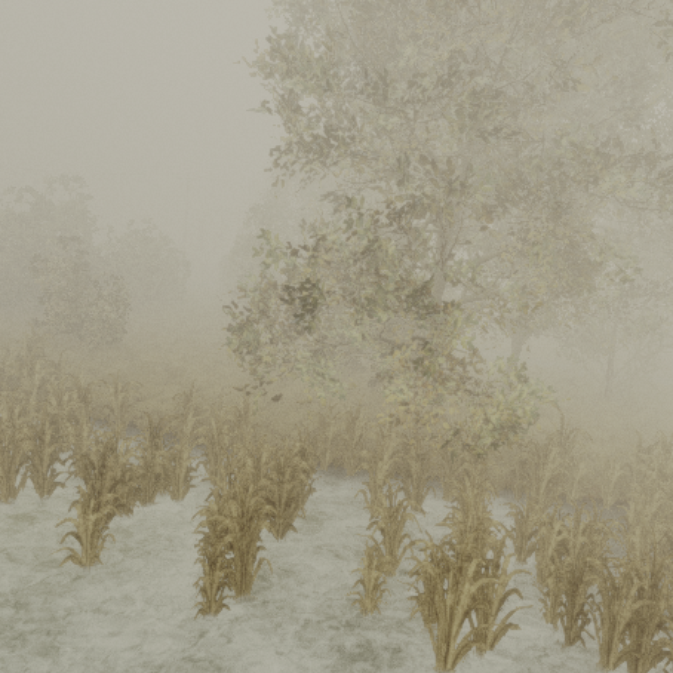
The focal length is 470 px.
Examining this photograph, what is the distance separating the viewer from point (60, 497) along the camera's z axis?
10.5 meters

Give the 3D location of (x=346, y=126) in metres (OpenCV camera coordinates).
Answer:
(0.24, -4.53, 9.92)

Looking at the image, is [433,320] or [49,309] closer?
[433,320]

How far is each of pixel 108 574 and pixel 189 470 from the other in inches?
86.3

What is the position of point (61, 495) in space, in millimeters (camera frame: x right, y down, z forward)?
(-5541, 3197, 10541)

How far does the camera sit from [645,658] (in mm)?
6111

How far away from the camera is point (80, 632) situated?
718 centimetres

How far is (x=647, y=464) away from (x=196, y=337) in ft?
61.7

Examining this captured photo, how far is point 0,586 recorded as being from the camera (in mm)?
8049

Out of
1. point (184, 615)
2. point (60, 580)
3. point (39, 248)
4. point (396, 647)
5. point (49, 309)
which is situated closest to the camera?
point (396, 647)

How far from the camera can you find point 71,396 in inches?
463

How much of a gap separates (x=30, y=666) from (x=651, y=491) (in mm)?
10306

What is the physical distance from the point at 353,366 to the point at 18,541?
11657 mm

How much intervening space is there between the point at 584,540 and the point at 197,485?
7.79 metres

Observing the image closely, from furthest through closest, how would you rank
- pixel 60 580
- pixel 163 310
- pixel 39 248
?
pixel 163 310, pixel 39 248, pixel 60 580

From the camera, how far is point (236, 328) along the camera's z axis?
37.1 feet

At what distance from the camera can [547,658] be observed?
264 inches

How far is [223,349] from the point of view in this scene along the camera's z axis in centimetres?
2150

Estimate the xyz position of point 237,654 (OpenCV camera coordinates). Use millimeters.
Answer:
(-1267, 4212, 6802)

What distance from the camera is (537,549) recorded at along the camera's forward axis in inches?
331

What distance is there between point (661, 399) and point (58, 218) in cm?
3070

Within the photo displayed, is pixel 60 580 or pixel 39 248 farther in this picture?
pixel 39 248

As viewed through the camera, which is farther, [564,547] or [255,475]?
[255,475]
